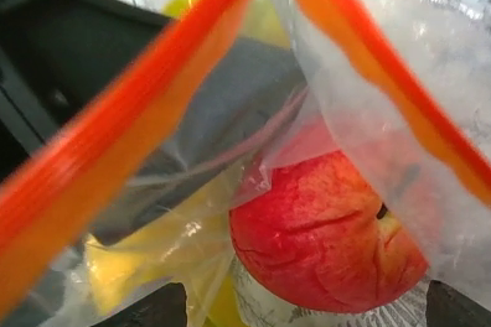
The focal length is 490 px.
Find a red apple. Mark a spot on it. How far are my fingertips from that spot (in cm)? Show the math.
Where the fingertips would meet: at (305, 294), depth ≈ 14.9 cm
Red apple: at (319, 239), depth ≈ 14.3 cm
Forward = object depth − fingertip depth = 14.3 − 14.9 = -0.6 cm
Right of the fingertips ≈ 0.4 cm
Down from the fingertips ≈ -1.7 cm
Total distance = √(forward² + right² + down²) = √((-0.6)² + 0.4² + (-1.7)²) = 1.8 cm
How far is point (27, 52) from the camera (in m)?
0.123
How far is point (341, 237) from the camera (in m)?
0.143
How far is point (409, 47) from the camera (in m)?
0.172
